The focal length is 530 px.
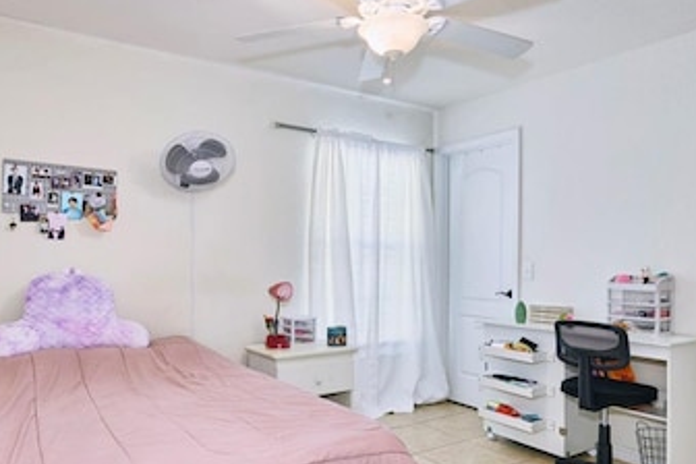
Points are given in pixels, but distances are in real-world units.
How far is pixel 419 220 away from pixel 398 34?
2.36 metres

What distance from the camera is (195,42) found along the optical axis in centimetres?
317

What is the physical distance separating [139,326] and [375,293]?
177 centimetres

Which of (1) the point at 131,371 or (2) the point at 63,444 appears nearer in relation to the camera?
(2) the point at 63,444

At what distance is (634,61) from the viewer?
3311 mm

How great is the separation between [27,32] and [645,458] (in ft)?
13.8

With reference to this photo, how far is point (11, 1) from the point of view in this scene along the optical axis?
2.65 metres

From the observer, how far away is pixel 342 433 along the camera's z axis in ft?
5.26

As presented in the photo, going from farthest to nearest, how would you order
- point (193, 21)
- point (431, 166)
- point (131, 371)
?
point (431, 166) > point (193, 21) > point (131, 371)

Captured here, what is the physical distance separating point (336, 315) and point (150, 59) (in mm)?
2113

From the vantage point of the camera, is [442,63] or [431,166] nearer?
[442,63]

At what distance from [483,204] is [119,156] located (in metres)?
2.67

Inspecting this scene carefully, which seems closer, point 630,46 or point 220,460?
point 220,460

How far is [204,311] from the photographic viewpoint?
11.1 feet

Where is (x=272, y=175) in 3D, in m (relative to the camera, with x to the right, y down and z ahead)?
(-0.54, -0.39, 3.73)

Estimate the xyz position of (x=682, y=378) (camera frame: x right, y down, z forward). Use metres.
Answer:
(1.71, 0.76, 2.76)

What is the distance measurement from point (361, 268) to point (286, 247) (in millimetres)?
630

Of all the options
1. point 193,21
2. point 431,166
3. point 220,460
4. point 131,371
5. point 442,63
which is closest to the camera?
point 220,460

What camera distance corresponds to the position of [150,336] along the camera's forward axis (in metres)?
3.11

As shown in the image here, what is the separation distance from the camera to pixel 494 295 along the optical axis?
411 cm

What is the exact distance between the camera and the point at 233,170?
11.2 feet

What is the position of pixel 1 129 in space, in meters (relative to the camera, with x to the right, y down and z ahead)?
(-1.85, -0.54, 2.80)

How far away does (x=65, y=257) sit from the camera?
9.59 ft
